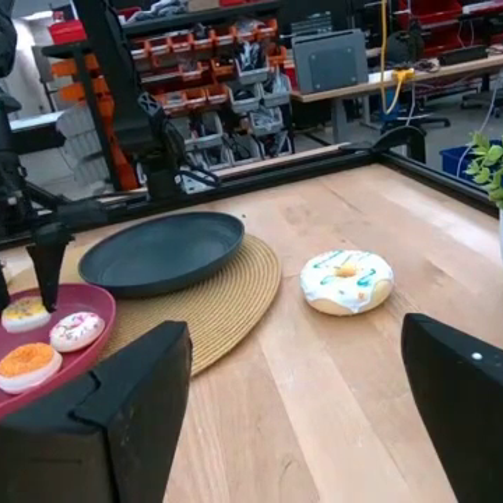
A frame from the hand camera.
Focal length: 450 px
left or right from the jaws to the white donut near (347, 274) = right
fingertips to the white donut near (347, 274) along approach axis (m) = 0.270
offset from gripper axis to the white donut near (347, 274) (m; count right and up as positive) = (0.069, -0.101)
